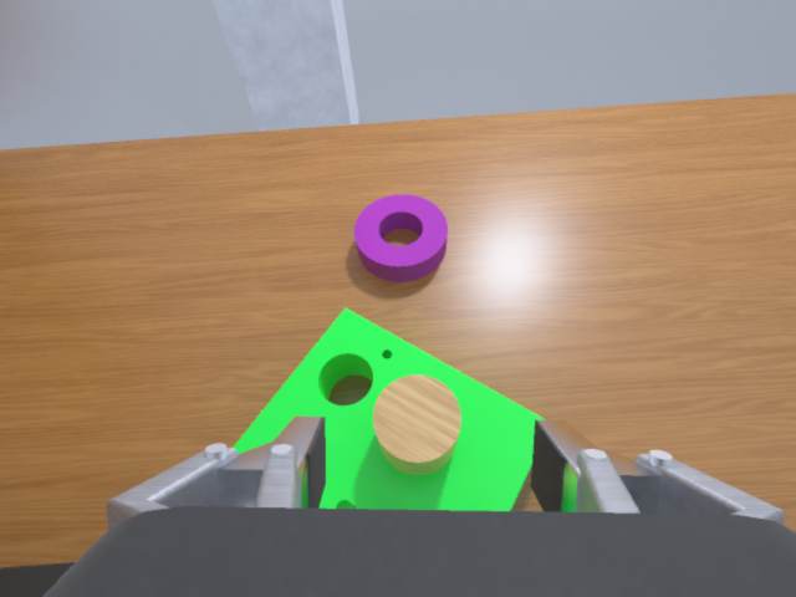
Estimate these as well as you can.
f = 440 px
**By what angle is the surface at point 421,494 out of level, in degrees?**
0

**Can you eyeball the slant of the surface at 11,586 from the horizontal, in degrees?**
0

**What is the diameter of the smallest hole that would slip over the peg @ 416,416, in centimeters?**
4.0

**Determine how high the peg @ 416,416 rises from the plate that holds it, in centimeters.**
2.9

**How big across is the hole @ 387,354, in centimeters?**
0.6

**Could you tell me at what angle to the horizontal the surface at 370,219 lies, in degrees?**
0

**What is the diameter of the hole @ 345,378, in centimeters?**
3.1

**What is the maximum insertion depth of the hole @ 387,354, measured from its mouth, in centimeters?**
1.1

